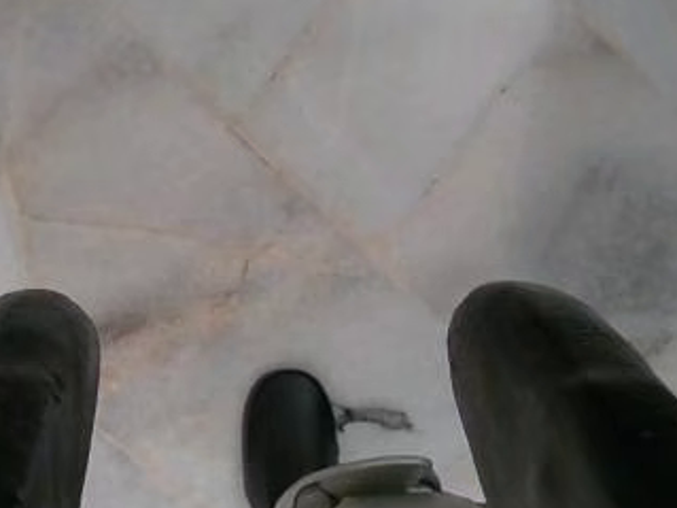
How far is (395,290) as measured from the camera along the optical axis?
671mm

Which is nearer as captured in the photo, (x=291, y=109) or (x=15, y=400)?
(x=15, y=400)

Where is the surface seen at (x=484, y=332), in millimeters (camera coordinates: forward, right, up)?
(99, 16, -9)

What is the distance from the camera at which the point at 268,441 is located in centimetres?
62.8

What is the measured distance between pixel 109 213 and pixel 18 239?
0.07 m

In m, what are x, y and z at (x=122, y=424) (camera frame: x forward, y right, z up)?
(0.633, -0.162, -0.127)

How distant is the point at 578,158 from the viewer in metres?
0.70

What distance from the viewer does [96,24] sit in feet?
2.14

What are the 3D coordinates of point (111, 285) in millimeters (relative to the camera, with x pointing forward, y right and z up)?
(640, -171, -24)

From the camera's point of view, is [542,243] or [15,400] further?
[542,243]

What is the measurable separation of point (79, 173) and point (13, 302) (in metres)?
0.58

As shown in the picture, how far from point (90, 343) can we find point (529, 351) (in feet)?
0.15

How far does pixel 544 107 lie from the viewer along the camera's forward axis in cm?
70.2

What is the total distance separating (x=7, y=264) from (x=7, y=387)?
0.60 metres

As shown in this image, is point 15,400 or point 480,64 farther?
point 480,64

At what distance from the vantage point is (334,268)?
66.5 cm

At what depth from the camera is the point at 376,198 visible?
2.213 feet

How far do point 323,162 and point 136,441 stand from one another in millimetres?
253

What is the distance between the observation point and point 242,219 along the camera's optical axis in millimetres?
658

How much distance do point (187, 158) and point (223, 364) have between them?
0.16 meters

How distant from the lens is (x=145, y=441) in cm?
63.5
